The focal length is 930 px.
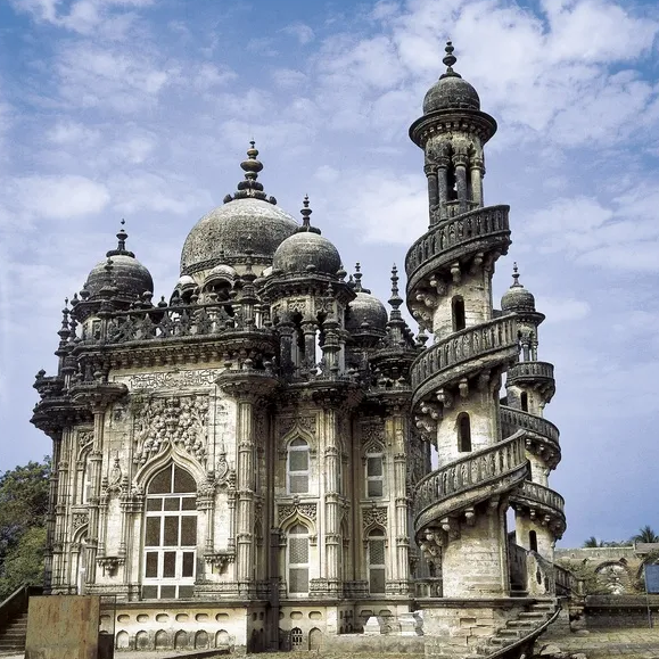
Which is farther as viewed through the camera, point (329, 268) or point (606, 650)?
point (329, 268)

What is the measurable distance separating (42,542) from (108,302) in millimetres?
13854

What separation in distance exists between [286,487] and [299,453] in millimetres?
1041

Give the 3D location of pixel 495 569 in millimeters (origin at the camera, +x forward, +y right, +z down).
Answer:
(18310, 3264, 4716)

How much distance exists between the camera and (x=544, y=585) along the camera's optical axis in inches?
815

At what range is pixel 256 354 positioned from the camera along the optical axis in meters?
25.8

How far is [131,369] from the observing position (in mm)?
26973

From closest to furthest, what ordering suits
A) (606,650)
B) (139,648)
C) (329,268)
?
(606,650) < (139,648) < (329,268)

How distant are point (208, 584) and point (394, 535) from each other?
5.76 metres

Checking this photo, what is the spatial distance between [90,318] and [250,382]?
7774 millimetres

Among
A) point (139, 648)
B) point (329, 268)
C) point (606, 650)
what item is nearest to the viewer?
point (606, 650)

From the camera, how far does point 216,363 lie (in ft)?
85.8

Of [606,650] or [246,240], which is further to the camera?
[246,240]

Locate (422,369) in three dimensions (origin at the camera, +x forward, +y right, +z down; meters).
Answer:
(19.71, 1.97, 0.84)

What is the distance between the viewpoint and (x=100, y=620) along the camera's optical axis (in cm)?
1890

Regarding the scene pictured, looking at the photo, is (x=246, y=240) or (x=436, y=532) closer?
(x=436, y=532)

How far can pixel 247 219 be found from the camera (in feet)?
107

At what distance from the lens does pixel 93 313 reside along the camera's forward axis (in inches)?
1178

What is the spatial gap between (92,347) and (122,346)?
0.93 meters

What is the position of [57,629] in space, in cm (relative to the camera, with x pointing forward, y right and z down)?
(1869, -544, 601)

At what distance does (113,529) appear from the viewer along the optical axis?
25.6 m

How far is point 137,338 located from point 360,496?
7982 mm

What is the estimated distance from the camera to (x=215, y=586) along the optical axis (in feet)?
78.6
